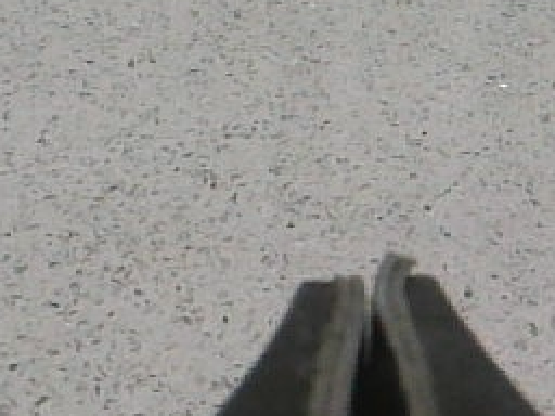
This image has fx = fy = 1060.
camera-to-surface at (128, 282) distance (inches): 11.8
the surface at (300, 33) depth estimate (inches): 14.7
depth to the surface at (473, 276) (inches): 11.7
